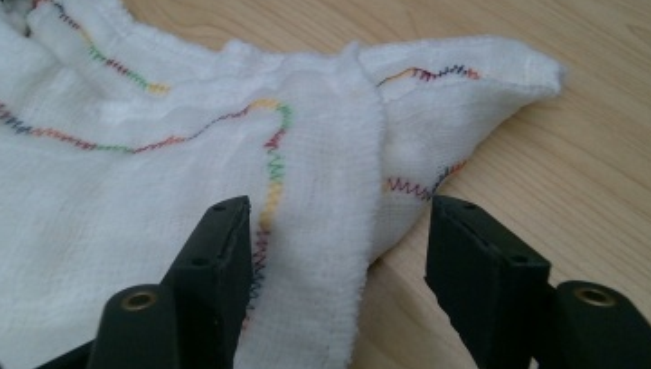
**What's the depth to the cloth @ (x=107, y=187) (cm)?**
10.8

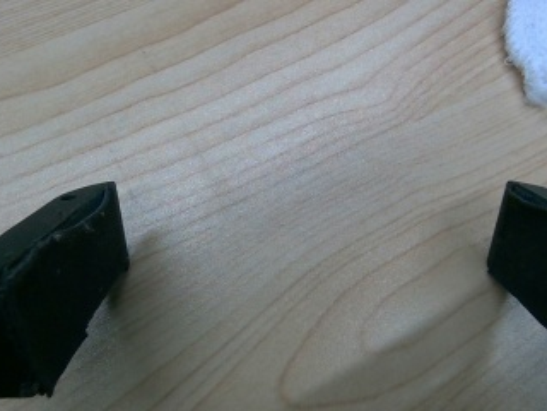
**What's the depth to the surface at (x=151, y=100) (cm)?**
11.5

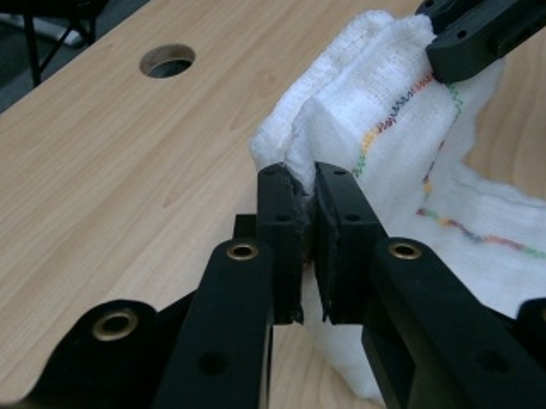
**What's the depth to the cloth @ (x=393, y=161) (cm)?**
13.3

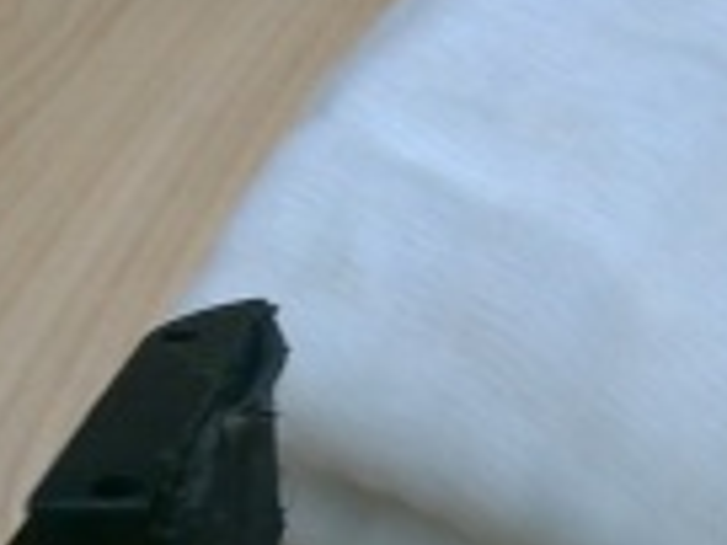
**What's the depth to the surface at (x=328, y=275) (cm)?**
15.8

